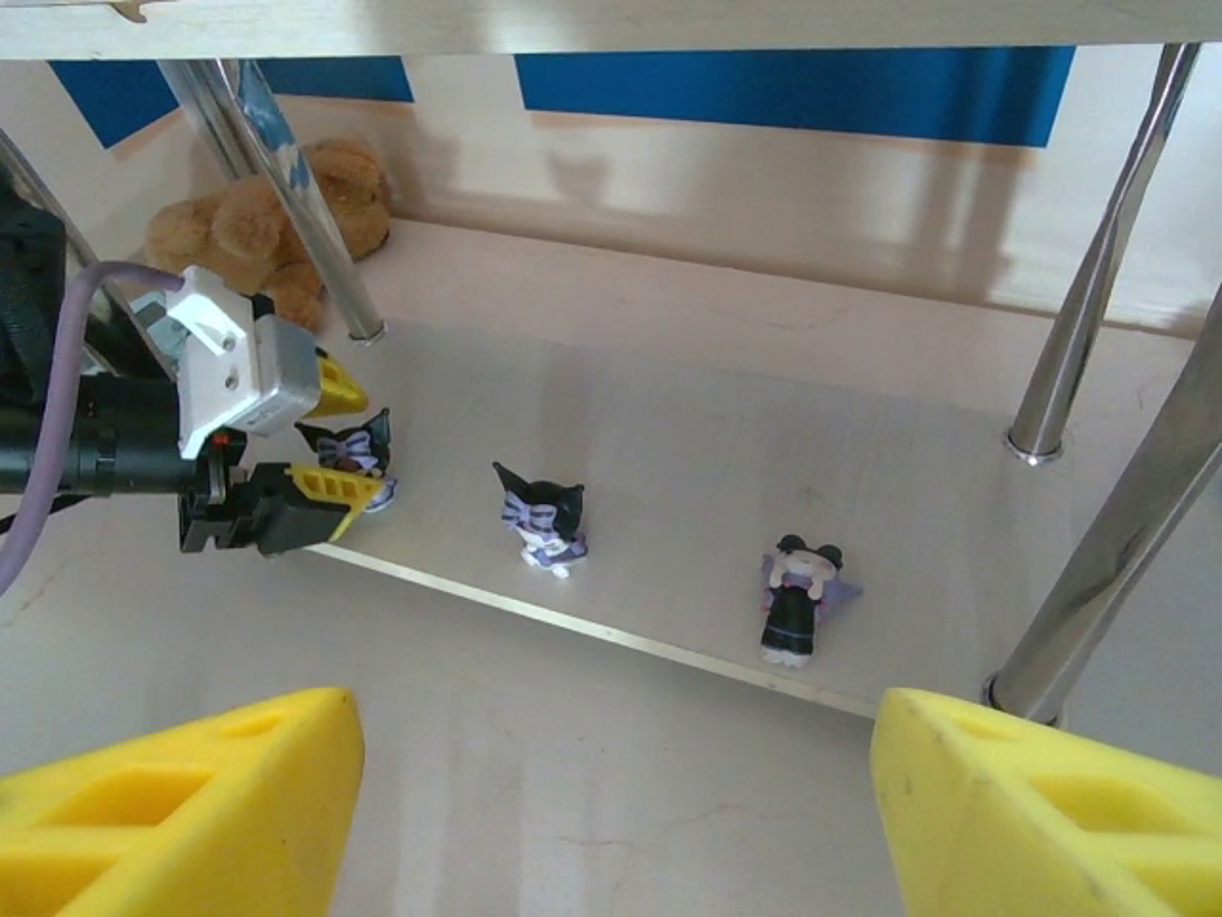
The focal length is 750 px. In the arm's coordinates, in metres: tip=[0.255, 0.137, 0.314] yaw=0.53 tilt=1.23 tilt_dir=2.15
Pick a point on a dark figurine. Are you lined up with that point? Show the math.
Dark figurine: pixel (358, 449)
Where the gripper would land if lowered straight down: below the image
Error right in the image ≈ -0.171 m
Error up in the image ≈ 0.251 m
Image right, in the arm's axes = (cos(yaw), sin(yaw)) = (cos(0.53), sin(0.53)) = (0.863, 0.506)
Image up, in the arm's axes = (-sin(yaw), cos(yaw)) = (-0.506, 0.863)
Move = error right · image right + error up · image up = -0.171 · (0.863, 0.506) + 0.251 · (-0.506, 0.863) = (-0.275, 0.130) m
New position = tip + move = (0.255, 0.137) + (-0.275, 0.130) = (-0.020, 0.267) m
Distance to move = √((-0.275)² + 0.130²) = 0.304 m
Lined up (within 0.02 m)? 0.304 ≥ 0.02, so no
